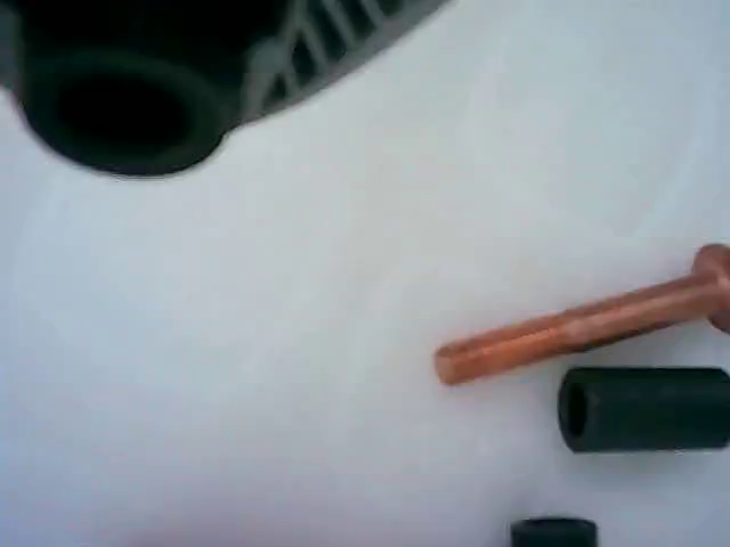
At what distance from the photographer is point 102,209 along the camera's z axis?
26.2 cm

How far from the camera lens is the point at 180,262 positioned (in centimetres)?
25.9

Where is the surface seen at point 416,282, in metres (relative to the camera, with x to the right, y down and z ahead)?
(0.029, 0.008, 0.252)

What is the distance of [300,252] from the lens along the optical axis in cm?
25.6

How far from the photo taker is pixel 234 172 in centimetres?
25.8

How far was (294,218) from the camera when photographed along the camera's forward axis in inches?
10.09

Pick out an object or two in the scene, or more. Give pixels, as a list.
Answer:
- held sleeve (113, 107)

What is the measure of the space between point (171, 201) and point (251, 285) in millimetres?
58

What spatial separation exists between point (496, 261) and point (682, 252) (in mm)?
85

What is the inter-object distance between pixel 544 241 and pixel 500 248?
0.070 ft

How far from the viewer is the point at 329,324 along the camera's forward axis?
25.4cm

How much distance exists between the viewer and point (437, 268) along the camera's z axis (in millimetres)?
252

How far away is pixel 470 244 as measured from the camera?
0.251 m

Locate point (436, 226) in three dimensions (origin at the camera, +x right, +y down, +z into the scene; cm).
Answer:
(3.8, -1.9, 25.2)

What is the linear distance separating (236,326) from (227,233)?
0.153 ft
